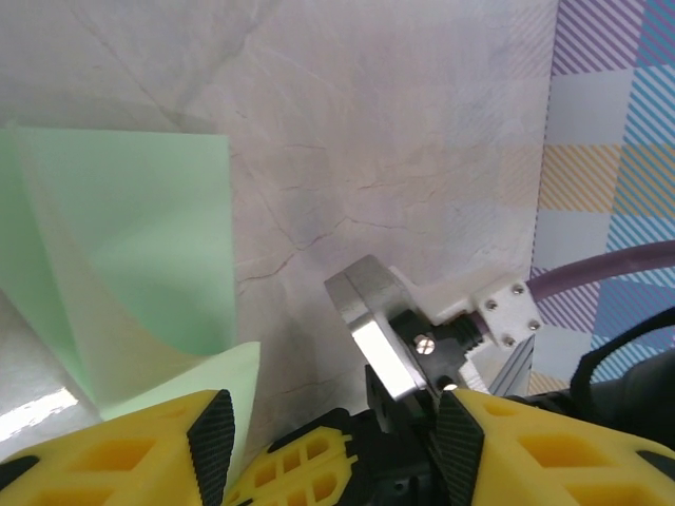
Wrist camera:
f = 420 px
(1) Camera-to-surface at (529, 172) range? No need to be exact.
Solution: approx. 47 cm
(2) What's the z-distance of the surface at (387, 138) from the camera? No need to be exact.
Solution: approx. 22 cm
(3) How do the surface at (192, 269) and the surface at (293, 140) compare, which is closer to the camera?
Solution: the surface at (192, 269)
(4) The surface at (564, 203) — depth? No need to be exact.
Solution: approx. 56 cm
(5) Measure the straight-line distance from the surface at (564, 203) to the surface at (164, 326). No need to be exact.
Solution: approx. 58 cm
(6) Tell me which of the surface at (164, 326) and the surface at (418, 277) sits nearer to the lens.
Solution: the surface at (164, 326)
